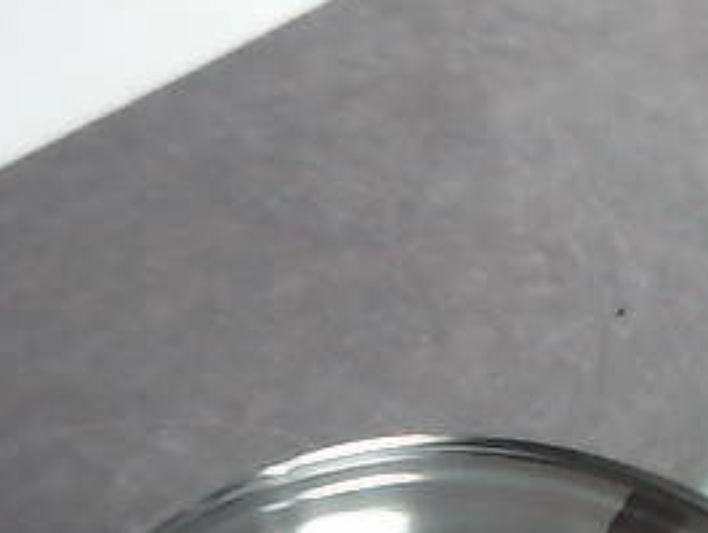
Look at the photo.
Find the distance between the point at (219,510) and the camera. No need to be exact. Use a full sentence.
From the lens, the point at (219,510) is about 0.24 metres away.
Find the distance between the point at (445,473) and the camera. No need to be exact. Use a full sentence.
From the lens, the point at (445,473) is about 0.24 metres away.
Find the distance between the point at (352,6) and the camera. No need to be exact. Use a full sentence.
From the lens, the point at (352,6) is about 0.73 metres away.
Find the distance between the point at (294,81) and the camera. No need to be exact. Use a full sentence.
From the lens, the point at (294,81) is about 0.66 metres away.
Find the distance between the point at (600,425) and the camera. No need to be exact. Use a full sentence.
From the lens, the point at (600,425) is about 0.45 metres away.
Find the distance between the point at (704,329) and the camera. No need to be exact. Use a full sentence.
From the lens, the point at (704,329) is about 0.49 metres away.
